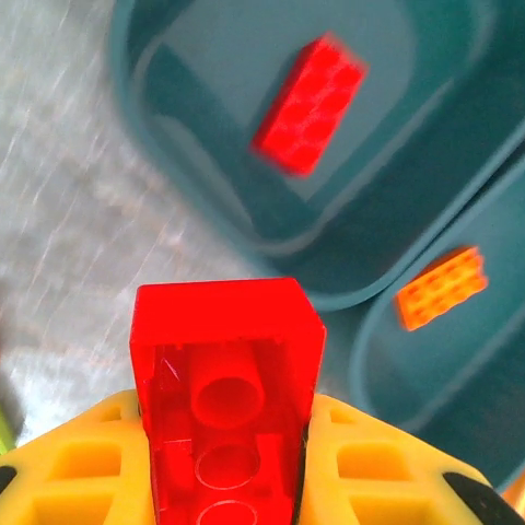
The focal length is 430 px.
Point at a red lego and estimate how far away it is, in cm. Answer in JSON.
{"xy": [228, 352], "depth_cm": 7.2}
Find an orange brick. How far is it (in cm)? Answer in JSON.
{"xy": [453, 278], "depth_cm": 28.1}
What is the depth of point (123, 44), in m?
0.145
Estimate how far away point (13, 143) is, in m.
0.197
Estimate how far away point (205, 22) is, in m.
0.212
